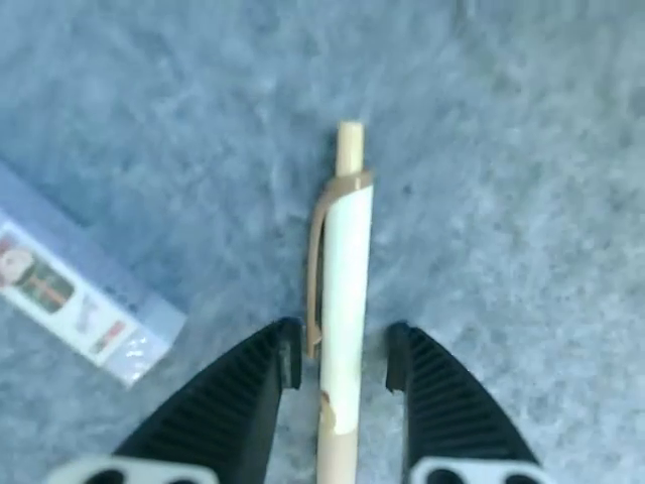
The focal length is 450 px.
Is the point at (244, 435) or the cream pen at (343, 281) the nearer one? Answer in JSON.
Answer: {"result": "point at (244, 435)"}
